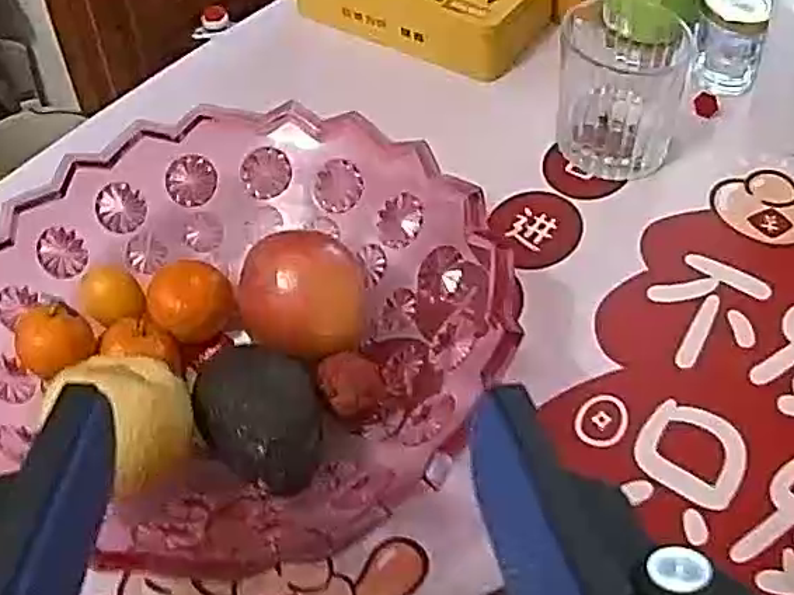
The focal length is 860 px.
Query: If you push the dark avocado toward the centre of the photo, on which side of it are you, left or right?
Result: left
Query: Should someone behind the camera, looking the same way, grab the dark avocado with their left or right hand to avoid reaching across their body?
Result: left
